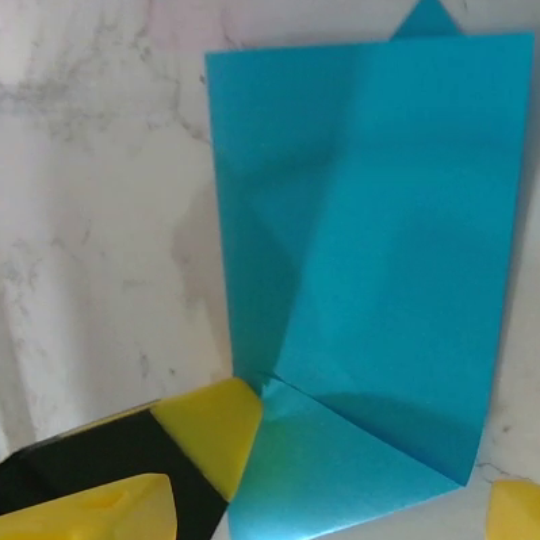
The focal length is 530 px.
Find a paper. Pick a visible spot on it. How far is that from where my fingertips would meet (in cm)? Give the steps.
Where the fingertips would meet: pixel (331, 505), depth ≈ 9.3 cm
Paper: pixel (370, 159), depth ≈ 12.8 cm
Forward = object depth − fingertip depth = 12.8 − 9.3 = 3.5 cm
Right of the fingertips ≈ 0.9 cm
Down from the fingertips ≈ -7.0 cm
Distance = √(forward² + right² + down²) = √(3.5² + 0.9² + (-7.0)²) = 7.9 cm
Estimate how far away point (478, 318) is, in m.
0.120
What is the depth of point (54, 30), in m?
0.236
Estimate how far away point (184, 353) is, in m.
0.219
